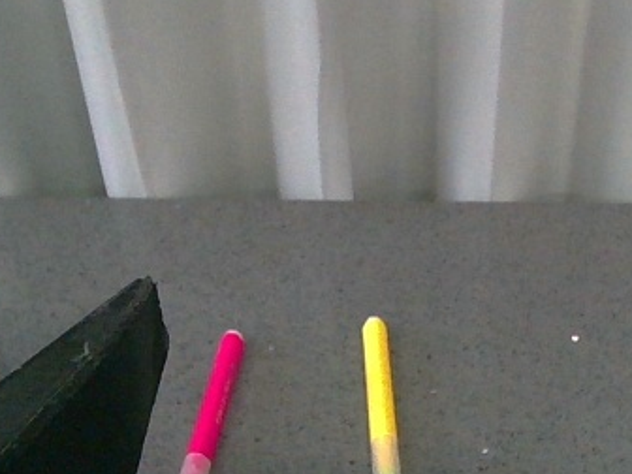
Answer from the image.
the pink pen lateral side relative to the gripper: left
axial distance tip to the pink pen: 21 centimeters
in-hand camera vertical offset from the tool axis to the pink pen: 29 centimeters down
